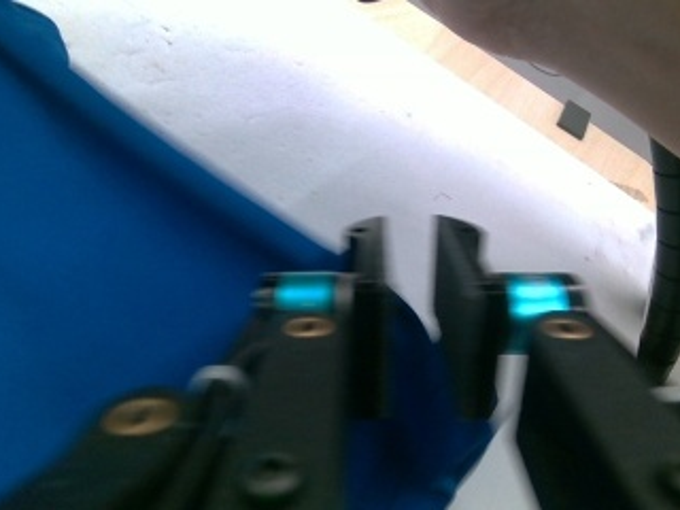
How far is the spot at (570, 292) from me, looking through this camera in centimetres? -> 8.3 cm.
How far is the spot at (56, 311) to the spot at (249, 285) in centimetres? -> 5.2 cm.
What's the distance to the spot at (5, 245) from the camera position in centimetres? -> 12.3 cm.
